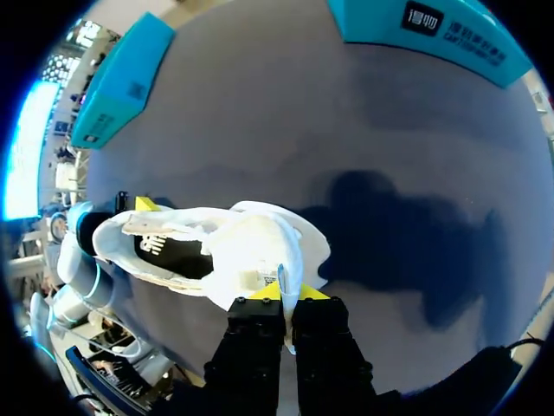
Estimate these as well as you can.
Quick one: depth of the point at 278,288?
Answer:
roughly 3.9 in
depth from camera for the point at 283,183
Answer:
roughly 7.6 in
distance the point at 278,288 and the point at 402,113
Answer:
roughly 8.4 in
